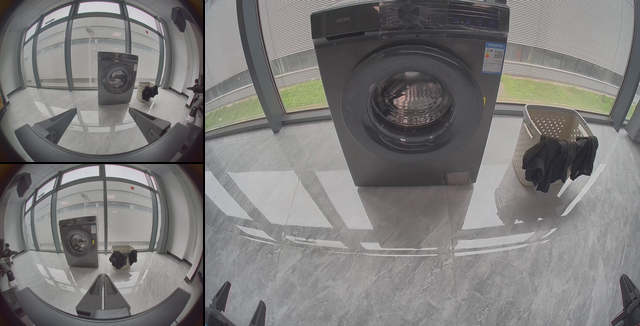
For this image, is the machine at (79,242) less than 40 cm away from the camera? Return a boolean.
=> false
camera to the spot at (65,258) distance pls
Roughly is fine.
=> 118 cm from the camera.
Any idea how far the spot at (110,270) is from the machine at (79,242)? Roughly is fine.
=> Estimated: 69 cm.
Which has more distance from the camera: the spot at (110,270) or the spot at (119,248)?
=> I'd go with the spot at (119,248).
How far back from the lens is the spot at (109,227)? Roughly is fine.
=> Approximately 132 cm.
